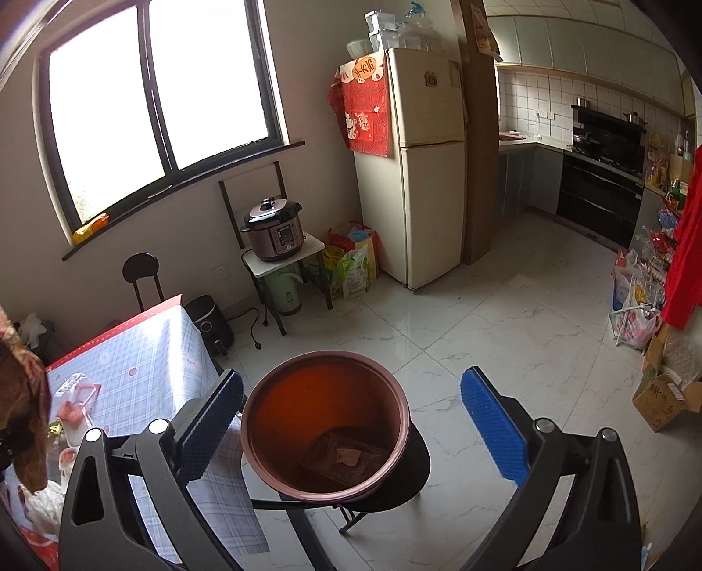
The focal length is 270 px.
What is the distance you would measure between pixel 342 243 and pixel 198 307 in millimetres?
950

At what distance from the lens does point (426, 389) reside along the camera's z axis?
1099 millimetres

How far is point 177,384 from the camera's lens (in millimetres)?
362

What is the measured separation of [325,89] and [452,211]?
106.7 cm

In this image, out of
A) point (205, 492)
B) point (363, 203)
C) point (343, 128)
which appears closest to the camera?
point (205, 492)

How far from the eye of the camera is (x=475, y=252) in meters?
1.729

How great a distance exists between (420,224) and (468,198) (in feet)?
1.459

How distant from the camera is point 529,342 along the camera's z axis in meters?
1.170

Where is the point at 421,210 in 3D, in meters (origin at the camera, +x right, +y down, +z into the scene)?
(0.374, -0.424, 1.321)

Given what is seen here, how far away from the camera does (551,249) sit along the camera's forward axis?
1.780 metres

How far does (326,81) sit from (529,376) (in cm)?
194.5

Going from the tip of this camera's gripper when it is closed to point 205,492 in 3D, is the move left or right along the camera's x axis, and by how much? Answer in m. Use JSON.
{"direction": "left", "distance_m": 0.181}

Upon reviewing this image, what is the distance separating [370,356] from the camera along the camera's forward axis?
1.295 m

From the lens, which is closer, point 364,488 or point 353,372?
point 364,488

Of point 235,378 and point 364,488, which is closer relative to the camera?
point 235,378

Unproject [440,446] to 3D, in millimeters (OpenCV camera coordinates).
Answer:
(349, 595, 877)

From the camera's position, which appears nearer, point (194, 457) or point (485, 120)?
point (194, 457)

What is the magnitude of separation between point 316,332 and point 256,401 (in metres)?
1.071

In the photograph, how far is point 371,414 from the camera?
483 millimetres

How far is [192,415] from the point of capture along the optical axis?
0.249 ft

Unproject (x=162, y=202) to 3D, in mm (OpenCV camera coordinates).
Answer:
(-975, -469, 1105)

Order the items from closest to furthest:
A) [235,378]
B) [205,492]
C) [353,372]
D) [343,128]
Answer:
[235,378]
[205,492]
[353,372]
[343,128]

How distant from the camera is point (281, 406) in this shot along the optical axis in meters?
0.445

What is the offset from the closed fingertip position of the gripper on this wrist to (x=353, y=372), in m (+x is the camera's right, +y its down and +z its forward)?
(0.006, 0.101, 0.320)

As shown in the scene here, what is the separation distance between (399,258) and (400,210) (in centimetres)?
31.6

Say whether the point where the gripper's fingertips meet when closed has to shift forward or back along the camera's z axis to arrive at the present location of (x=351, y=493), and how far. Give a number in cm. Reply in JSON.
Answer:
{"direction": "forward", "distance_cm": 13.7}

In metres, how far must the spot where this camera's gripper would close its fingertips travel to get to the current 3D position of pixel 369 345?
1.243
